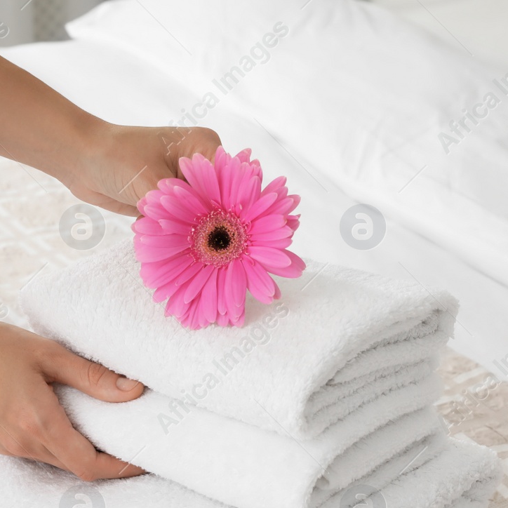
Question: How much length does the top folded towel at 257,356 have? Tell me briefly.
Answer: Looks like 10.2 inches.

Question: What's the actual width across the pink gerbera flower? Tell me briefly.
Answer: Probably around 4.4 inches.

